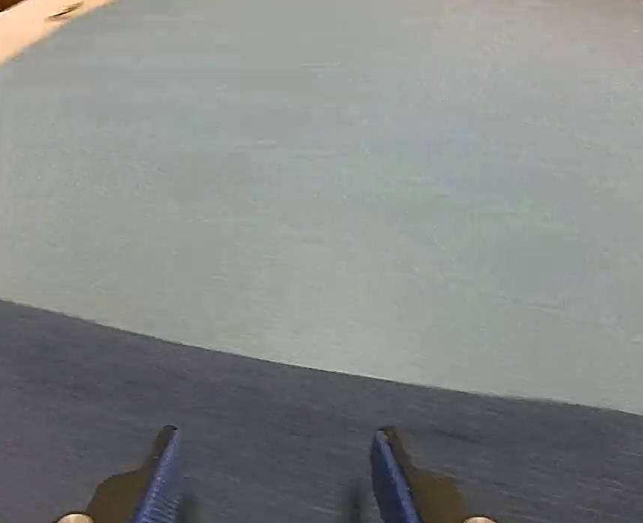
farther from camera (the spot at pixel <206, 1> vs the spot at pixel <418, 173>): the spot at pixel <206, 1>
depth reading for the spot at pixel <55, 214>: 276 mm
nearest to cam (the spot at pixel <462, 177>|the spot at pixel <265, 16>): the spot at pixel <462, 177>
